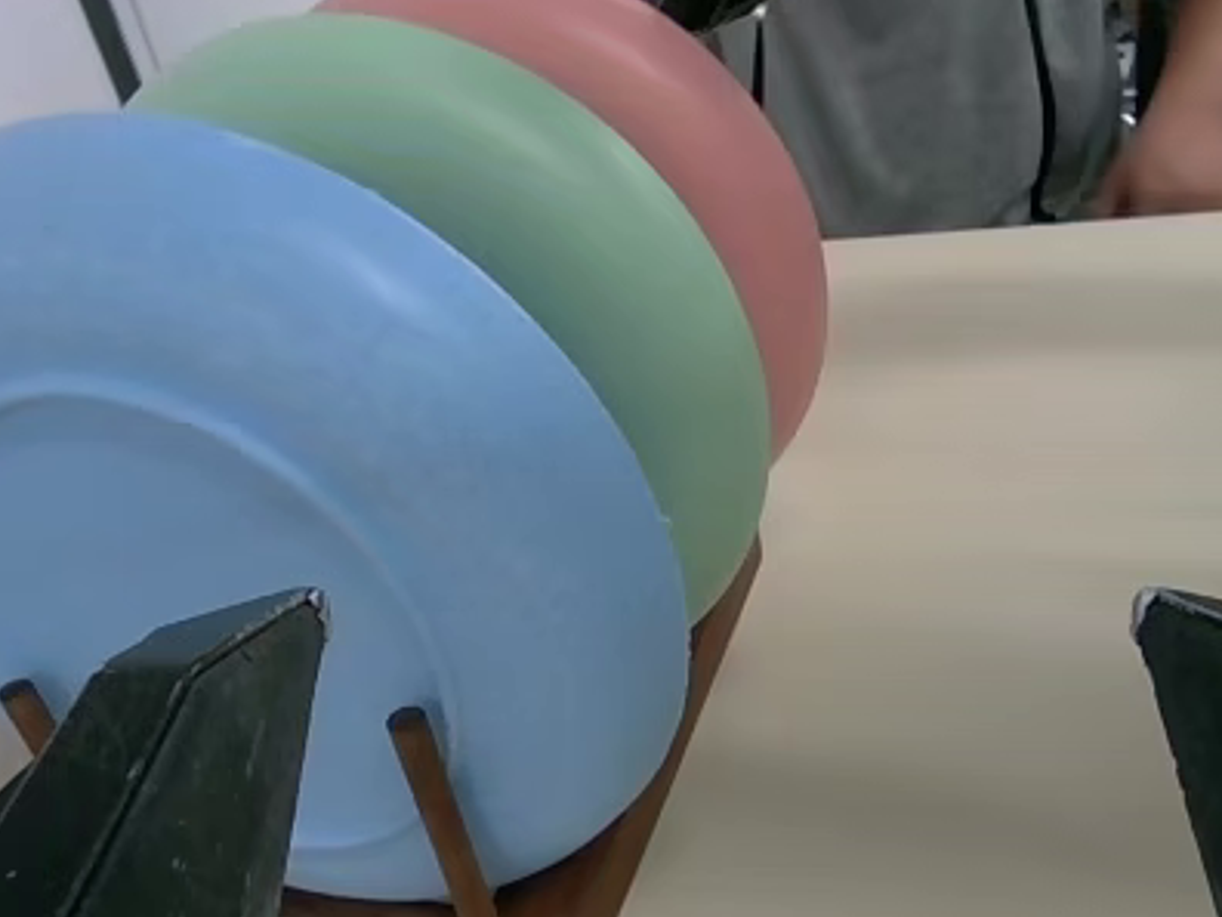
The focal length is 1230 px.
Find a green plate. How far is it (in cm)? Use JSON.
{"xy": [421, 115], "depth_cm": 24.3}
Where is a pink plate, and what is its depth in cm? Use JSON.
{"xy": [569, 29], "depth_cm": 29.1}
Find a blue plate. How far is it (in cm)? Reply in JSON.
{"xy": [158, 372], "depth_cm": 20.1}
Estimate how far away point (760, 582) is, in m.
0.404
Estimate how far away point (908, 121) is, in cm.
91.7
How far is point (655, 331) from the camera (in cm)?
25.8
